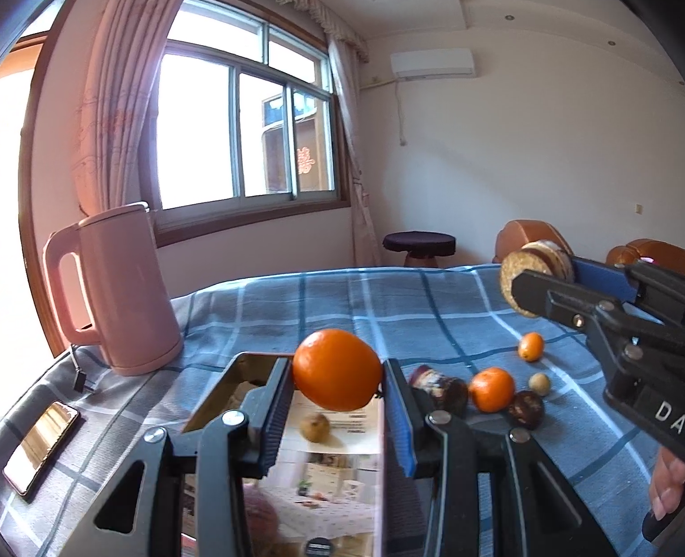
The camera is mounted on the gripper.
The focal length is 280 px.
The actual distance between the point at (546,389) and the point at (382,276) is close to 31.3 cm.
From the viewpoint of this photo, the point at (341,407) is 10.4 cm away.
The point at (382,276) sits 46.0 cm from the camera.
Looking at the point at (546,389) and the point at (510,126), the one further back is the point at (510,126).
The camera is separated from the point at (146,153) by 82.0 cm.
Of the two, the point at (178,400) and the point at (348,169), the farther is the point at (348,169).
